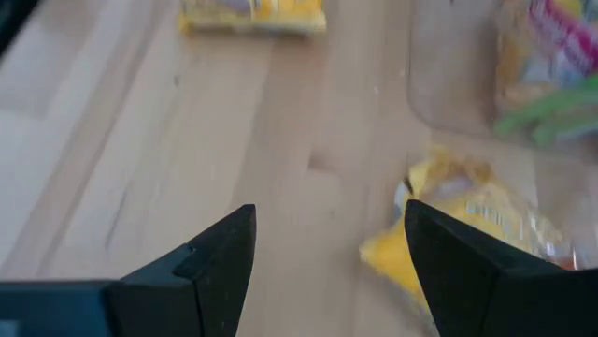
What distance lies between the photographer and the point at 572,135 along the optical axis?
0.801 ft

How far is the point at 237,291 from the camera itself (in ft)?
0.27

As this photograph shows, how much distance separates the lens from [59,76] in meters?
0.21

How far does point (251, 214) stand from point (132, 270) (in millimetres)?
119

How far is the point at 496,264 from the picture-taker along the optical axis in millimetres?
65

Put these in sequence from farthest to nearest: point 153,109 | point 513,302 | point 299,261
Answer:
point 153,109
point 299,261
point 513,302

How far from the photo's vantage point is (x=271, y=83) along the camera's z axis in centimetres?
23.9

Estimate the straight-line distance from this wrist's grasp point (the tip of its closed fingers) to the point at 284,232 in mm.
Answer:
91

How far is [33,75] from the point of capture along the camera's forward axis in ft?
0.69

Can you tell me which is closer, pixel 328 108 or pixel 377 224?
pixel 377 224

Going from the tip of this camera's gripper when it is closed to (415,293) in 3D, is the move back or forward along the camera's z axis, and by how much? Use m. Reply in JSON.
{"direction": "forward", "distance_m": 0.047}

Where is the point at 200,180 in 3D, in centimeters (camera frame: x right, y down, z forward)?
(-6.4, 0.7, 19.9)

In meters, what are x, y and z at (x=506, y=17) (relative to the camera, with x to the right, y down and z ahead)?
(0.180, -0.130, 0.259)

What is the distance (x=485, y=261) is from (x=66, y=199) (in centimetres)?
21.5

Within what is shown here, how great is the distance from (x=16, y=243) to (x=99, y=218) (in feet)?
0.14

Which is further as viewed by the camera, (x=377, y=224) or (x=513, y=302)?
(x=377, y=224)

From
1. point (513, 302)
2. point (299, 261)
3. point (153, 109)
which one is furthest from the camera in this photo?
point (153, 109)

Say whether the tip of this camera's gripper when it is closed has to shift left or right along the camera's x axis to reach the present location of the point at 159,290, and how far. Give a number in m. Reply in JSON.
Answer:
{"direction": "left", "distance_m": 0.031}

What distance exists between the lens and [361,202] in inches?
8.30

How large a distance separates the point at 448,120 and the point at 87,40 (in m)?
0.29

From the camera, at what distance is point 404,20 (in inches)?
11.16

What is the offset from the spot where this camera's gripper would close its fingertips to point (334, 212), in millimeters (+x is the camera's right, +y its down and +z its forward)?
(14, 10, 96)

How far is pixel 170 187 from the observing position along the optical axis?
0.20m

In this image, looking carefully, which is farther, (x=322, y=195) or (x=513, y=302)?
(x=322, y=195)

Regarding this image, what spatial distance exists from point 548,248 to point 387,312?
10.1 cm

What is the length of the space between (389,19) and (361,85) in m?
0.08

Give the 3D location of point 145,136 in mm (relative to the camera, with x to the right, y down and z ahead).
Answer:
(-103, -22, 205)
